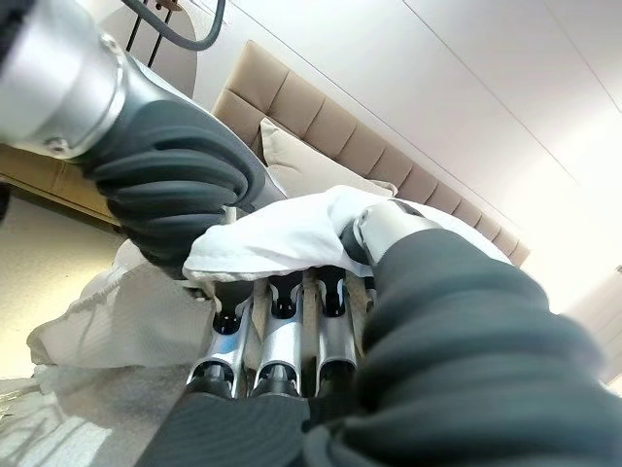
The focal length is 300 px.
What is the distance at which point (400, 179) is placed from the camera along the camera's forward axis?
1.482 metres

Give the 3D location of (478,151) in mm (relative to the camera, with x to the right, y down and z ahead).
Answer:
(891, -483, 1631)

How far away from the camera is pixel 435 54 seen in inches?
53.72

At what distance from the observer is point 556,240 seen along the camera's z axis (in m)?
1.992

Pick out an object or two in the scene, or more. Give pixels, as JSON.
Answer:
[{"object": "folded white cloth", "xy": [282, 234]}]

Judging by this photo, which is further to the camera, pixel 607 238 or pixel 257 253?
pixel 607 238

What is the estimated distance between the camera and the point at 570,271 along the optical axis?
215.5 cm

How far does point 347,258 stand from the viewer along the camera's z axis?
9.1cm

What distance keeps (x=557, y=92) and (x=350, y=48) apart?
3.532 ft

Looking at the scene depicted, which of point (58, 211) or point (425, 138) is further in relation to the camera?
point (425, 138)

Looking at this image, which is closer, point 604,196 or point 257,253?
point 257,253

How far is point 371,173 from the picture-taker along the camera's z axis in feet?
4.700

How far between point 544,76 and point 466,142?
1.444ft

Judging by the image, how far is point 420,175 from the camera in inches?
59.61

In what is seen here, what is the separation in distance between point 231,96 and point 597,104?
182.6 cm

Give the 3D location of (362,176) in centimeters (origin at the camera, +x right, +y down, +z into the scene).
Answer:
(23.9, -30.6, 142.8)

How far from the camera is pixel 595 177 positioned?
177.6 centimetres

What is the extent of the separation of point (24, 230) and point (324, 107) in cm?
109.9
